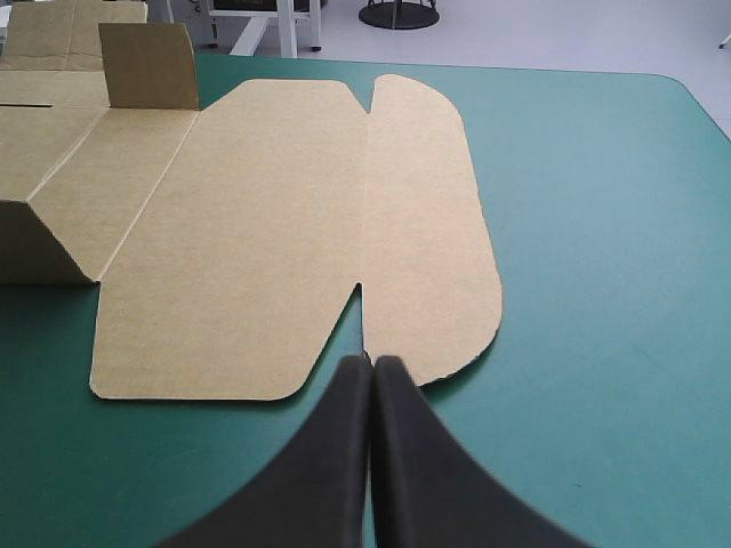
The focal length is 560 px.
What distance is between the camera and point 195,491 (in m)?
0.279

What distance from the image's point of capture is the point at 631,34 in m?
2.794

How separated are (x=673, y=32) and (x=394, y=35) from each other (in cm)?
139.8

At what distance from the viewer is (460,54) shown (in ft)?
8.427

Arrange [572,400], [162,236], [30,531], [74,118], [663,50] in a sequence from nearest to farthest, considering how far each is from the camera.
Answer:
[30,531] → [572,400] → [162,236] → [74,118] → [663,50]

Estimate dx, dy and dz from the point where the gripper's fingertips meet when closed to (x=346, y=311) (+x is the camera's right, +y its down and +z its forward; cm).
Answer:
(-1.3, 1.0, 25.3)

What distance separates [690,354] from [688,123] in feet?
1.130

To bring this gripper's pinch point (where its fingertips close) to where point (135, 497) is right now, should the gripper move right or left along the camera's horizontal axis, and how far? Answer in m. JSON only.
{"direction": "left", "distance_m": 0.112}

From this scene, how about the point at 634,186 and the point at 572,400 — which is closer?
the point at 572,400

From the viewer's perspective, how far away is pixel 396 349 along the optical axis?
349 mm

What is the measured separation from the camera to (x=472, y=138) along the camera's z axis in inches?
22.14

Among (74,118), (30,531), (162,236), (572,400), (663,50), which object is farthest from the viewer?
(663,50)

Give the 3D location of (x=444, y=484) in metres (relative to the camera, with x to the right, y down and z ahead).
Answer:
(0.010, 0.031, 0.073)

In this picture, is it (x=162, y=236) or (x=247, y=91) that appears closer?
(x=162, y=236)

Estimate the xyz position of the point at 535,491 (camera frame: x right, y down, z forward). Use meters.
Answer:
(0.085, 0.122, 0.284)

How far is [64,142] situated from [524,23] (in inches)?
110.31

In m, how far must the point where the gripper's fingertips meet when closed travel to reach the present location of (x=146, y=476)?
0.212

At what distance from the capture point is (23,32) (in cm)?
64.2

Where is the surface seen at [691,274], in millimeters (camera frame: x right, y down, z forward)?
(238, 20, 415)

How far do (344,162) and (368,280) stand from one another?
0.521ft

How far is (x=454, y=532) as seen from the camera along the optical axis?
0.062 m

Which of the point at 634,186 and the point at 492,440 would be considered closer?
the point at 492,440

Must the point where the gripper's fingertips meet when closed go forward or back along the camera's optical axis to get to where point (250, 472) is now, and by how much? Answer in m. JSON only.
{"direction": "forward", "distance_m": 0.165}

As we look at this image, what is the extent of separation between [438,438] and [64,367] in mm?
314

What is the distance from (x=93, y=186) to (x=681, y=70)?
2662mm

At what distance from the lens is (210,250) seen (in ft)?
1.367

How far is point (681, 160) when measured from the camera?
542 millimetres
